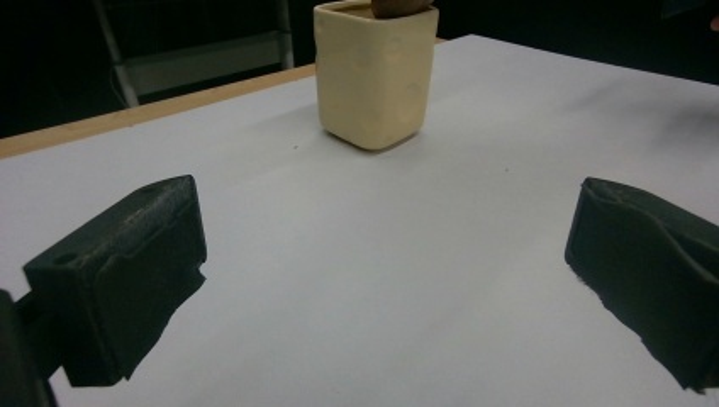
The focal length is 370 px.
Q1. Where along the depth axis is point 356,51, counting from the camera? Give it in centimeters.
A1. 28.1 cm

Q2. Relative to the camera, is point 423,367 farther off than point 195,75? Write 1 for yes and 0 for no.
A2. 0

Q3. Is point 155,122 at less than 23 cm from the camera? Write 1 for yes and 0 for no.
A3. 0

